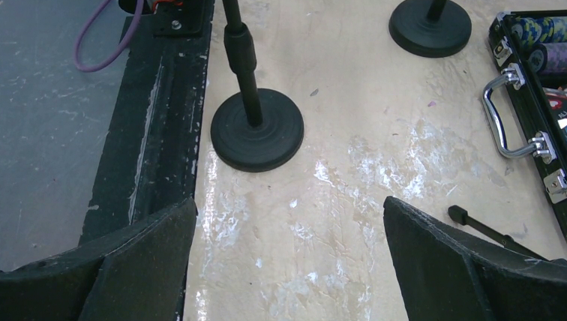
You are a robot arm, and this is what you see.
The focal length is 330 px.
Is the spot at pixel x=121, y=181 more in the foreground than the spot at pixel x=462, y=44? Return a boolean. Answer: True
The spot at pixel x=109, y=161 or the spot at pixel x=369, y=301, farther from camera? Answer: The spot at pixel x=109, y=161.
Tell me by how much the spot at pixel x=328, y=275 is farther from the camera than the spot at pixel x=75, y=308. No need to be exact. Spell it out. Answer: Twenty-four centimetres.
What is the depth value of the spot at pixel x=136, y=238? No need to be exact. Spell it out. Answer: Ten centimetres.
